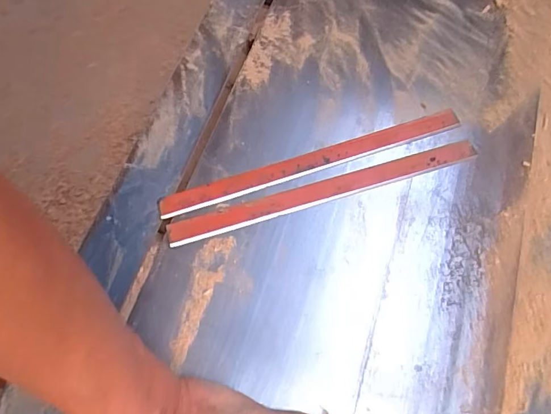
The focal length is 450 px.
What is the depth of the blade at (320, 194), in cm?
42.0
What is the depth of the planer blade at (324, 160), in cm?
43.1
